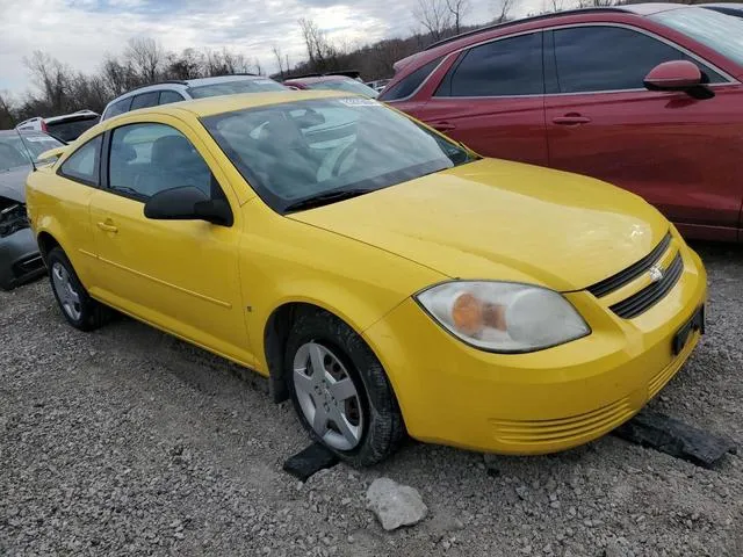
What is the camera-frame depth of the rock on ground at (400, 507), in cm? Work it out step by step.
Edges: (366, 505), (426, 505)
Physical size parallel to the image plane ~ 22.2 cm
Size in the image = 426 - 366 = 60 px
Focal length ~ 650 px
Depth = focal length * physical size / size in the image = 650 * 22.2 / 60 = 240.5 cm
